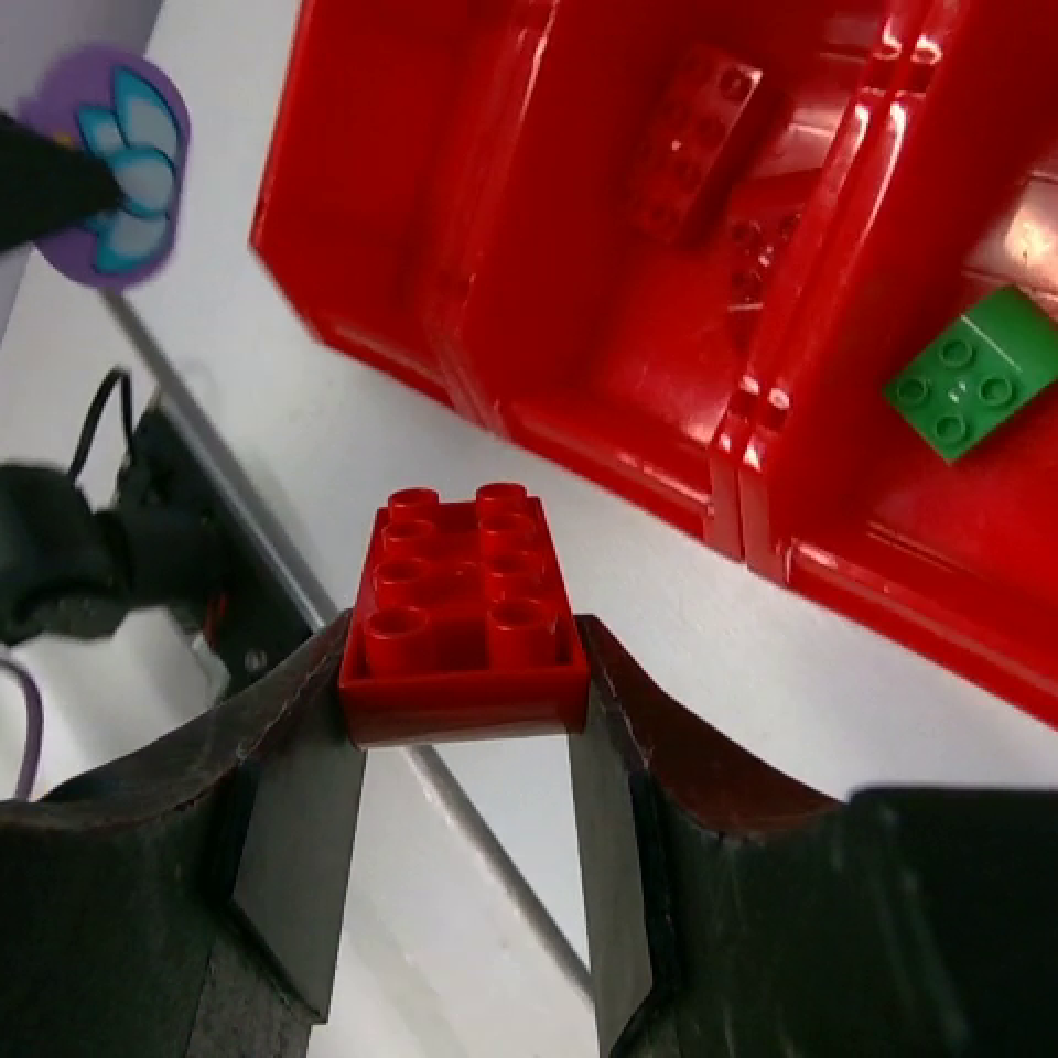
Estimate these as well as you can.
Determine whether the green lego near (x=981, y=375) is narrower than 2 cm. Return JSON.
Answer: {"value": false}
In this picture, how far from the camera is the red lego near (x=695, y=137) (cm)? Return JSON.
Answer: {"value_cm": 30.5}
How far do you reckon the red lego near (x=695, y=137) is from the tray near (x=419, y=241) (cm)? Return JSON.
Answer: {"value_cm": 15.1}
